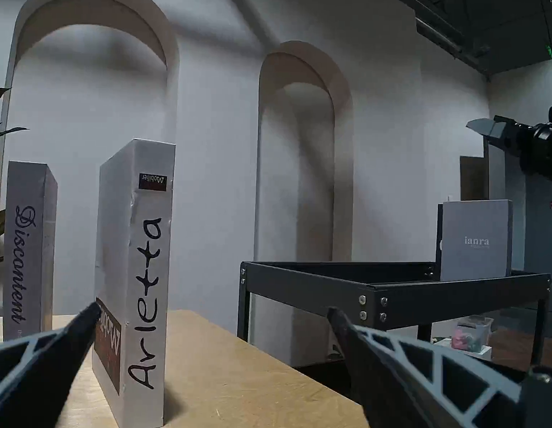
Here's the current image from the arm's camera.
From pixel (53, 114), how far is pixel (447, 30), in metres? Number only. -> 3.82
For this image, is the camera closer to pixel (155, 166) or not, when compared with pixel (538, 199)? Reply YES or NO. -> YES
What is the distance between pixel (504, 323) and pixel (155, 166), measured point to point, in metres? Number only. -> 5.11
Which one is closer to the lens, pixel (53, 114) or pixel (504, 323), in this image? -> pixel (53, 114)
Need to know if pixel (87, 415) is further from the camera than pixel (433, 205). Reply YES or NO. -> NO
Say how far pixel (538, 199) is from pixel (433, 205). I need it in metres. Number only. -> 3.18
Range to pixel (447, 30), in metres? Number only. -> 3.60
